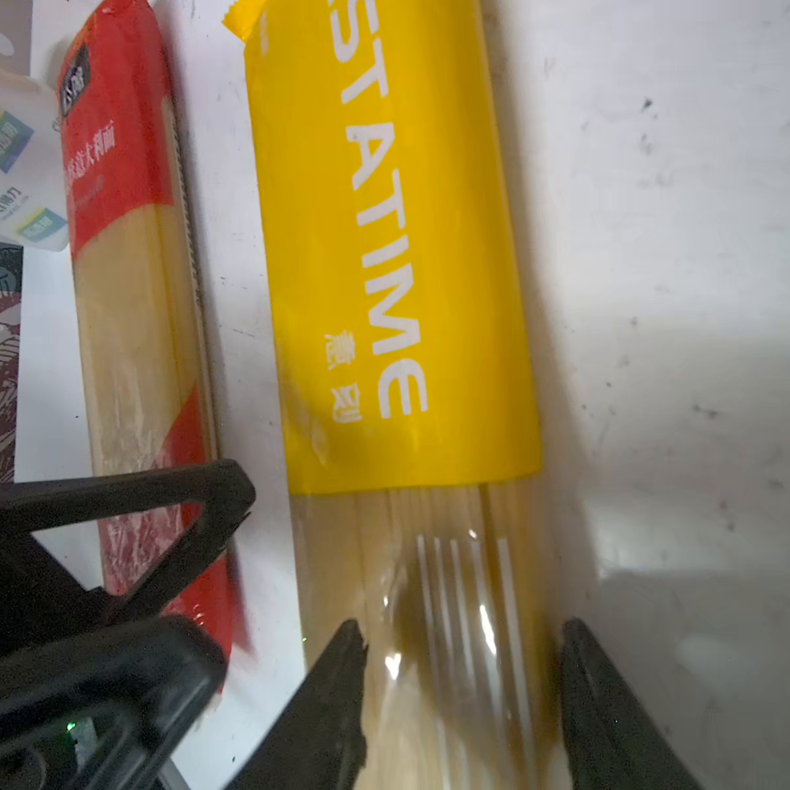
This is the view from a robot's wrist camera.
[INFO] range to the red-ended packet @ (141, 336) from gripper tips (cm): 17.8
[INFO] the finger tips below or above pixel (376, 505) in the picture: below
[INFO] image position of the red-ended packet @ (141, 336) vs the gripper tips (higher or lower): higher
